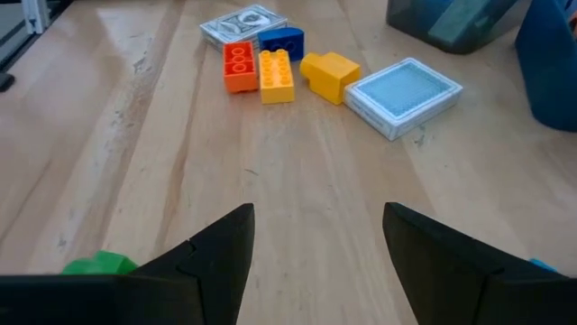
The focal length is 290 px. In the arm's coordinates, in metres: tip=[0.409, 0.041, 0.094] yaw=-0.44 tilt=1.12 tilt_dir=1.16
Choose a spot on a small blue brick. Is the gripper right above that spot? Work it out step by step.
Small blue brick: pixel (285, 39)
Going straight down, the gripper lands at: (316, 298)
Offset right in the image ≈ -0.018 m
Offset up in the image ≈ 0.254 m
Image right, in the arm's axes = (cos(yaw), sin(yaw)) = (cos(-0.44), sin(-0.44)) = (0.905, -0.426)
Image up, in the arm's axes = (-sin(yaw), cos(yaw)) = (0.426, 0.905)
Move = offset right × image right + offset up × image up = -0.018 × (0.905, -0.426) + 0.254 × (0.426, 0.905) = (0.092, 0.238) m
Goal = tip + move = (0.409, 0.041) + (0.092, 0.238) = (0.501, 0.279) m
Length of the move = √(0.092² + 0.238²) = 0.255 m
Lined up (within 0.02 m)? 0.255 ≥ 0.02, so no
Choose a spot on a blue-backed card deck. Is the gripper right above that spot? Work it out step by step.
Blue-backed card deck: pixel (406, 93)
Going straight down, the gripper lands at: (316, 298)
Offset right in the image ≈ 0.093 m
Offset up in the image ≈ 0.170 m
Image right, in the arm's axes = (cos(yaw), sin(yaw)) = (cos(-0.44), sin(-0.44)) = (0.905, -0.426)
Image up, in the arm's axes = (-sin(yaw), cos(yaw)) = (0.426, 0.905)
Move = offset right × image right + offset up × image up = 0.093 × (0.905, -0.426) + 0.170 × (0.426, 0.905) = (0.157, 0.114) m
Goal = tip + move = (0.409, 0.041) + (0.157, 0.114) = (0.566, 0.155) m
Length of the move = √(0.157² + 0.114²) = 0.194 m
Lined up (within 0.02 m)? 0.194 ≥ 0.02, so no
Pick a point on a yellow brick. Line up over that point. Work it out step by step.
Yellow brick: pixel (277, 84)
Going straight down, the gripper lands at: (316, 298)
Offset right in the image ≈ -0.026 m
Offset up in the image ≈ 0.187 m
Image right, in the arm's axes = (cos(yaw), sin(yaw)) = (cos(-0.44), sin(-0.44)) = (0.905, -0.426)
Image up, in the arm's axes = (-sin(yaw), cos(yaw)) = (0.426, 0.905)
Move = offset right × image right + offset up × image up = -0.026 × (0.905, -0.426) + 0.187 × (0.426, 0.905) = (0.056, 0.180) m
Goal = tip + move = (0.409, 0.041) + (0.056, 0.180) = (0.465, 0.221) m
Length of the move = √(0.056² + 0.180²) = 0.189 m
Lined up before moving (within 0.02 m)? 0.189 ≥ 0.02, so no
